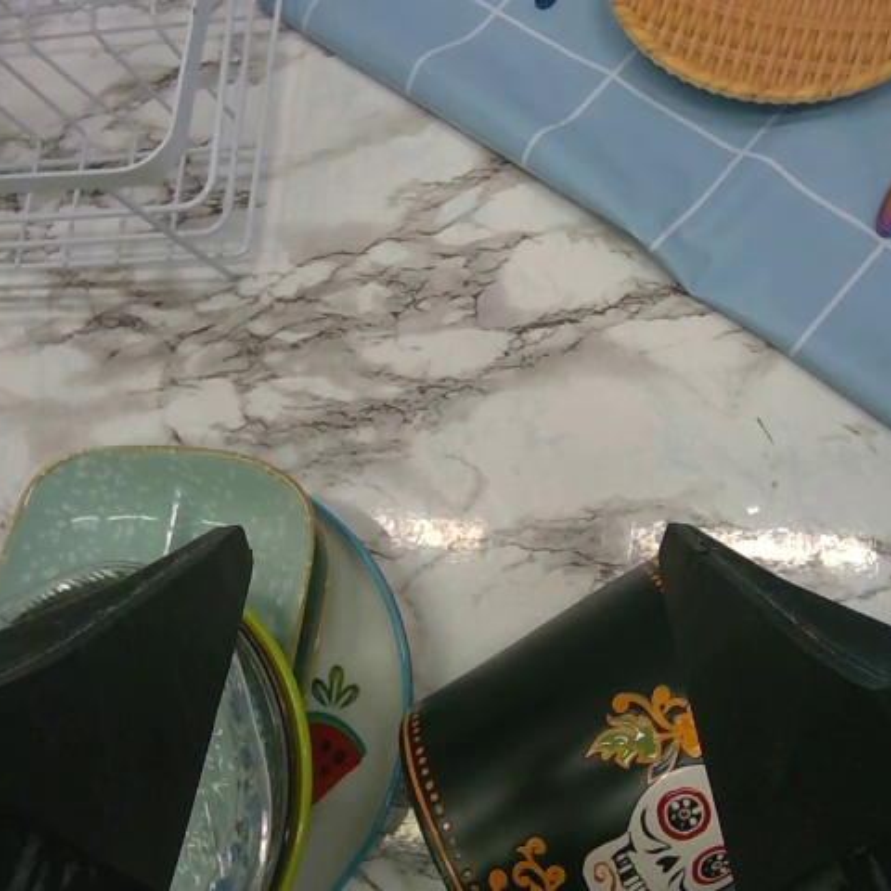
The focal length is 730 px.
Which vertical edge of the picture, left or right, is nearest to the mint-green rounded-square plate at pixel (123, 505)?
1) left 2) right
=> 1) left
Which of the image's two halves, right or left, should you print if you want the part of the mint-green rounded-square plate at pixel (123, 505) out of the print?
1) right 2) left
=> 1) right
